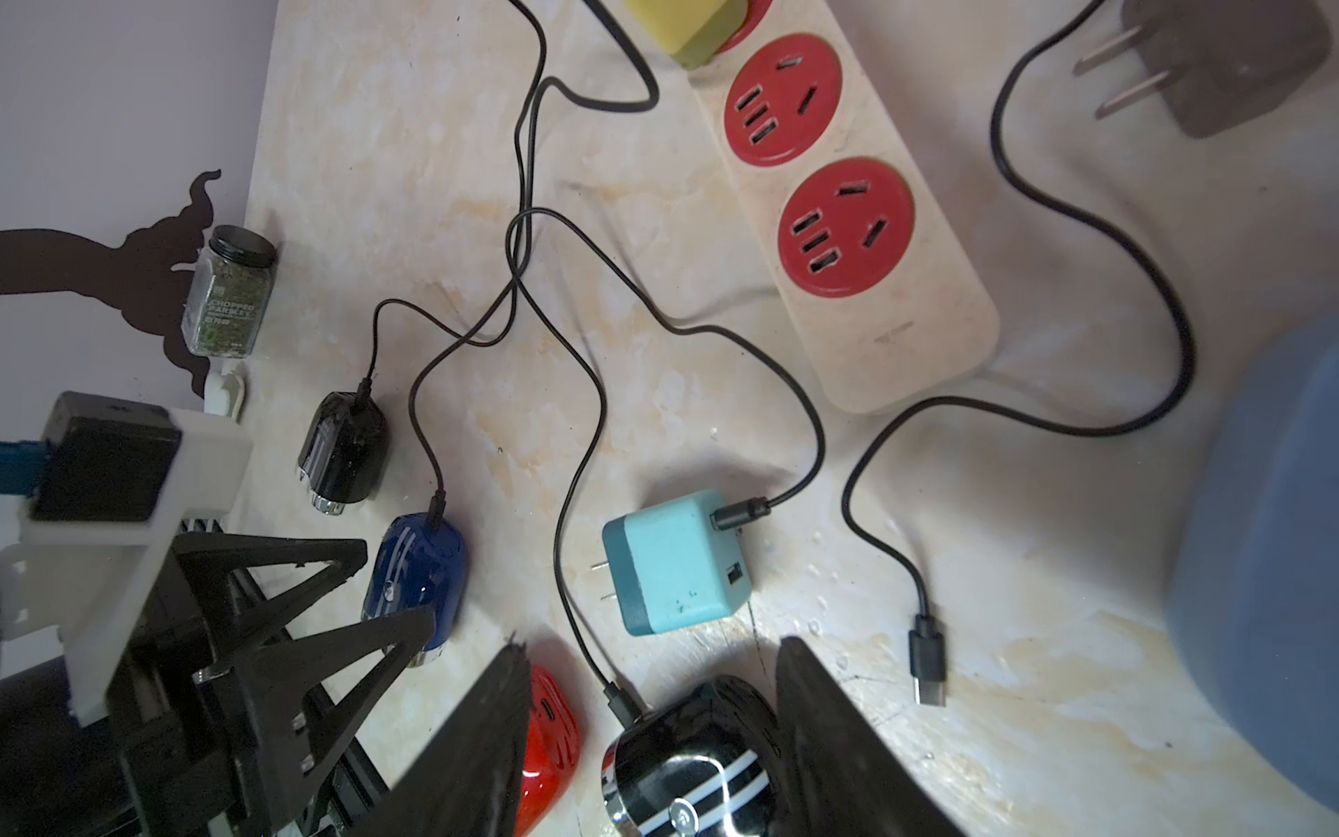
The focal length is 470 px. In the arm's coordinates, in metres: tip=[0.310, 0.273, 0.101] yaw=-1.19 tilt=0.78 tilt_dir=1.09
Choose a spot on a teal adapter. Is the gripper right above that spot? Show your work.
Teal adapter: at (676, 562)
Going straight down, the gripper lands at: (790, 575)
Offset right in the picture ≈ -0.032 m
Offset up in the picture ≈ 0.005 m
Picture right, in the arm's axes = (cos(yaw), sin(yaw)) = (cos(-1.19), sin(-1.19)) = (0.372, -0.928)
Picture up, in the arm's axes = (-sin(yaw), cos(yaw)) = (0.928, 0.372)
Move = offset right × picture right + offset up × picture up = -0.032 × (0.372, -0.928) + 0.005 × (0.928, 0.372) = (-0.007, 0.032) m
Target = tip + move = (0.310, 0.273) + (-0.007, 0.032) = (0.303, 0.305) m
Length of the move = √((-0.007)² + 0.032²) = 0.033 m
Lined up (within 0.02 m)? 0.033 ≥ 0.02, so no
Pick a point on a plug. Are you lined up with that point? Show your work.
Plug: at (927, 640)
Going straight down, the gripper lands at: (790, 575)
Offset right in the picture ≈ 0.043 m
Offset up in the picture ≈ -0.012 m
Picture right, in the arm's axes = (cos(yaw), sin(yaw)) = (cos(-1.19), sin(-1.19)) = (0.372, -0.928)
Picture up, in the arm's axes = (-sin(yaw), cos(yaw)) = (0.928, 0.372)
Move = offset right × picture right + offset up × picture up = 0.043 × (0.372, -0.928) + (-0.012) × (0.928, 0.372) = (0.005, -0.044) m
Target = tip + move = (0.310, 0.273) + (0.005, -0.044) = (0.315, 0.229) m
Length of the move = √(0.005² + (-0.044)²) = 0.044 m
Lined up (within 0.02 m)? 0.044 ≥ 0.02, so no
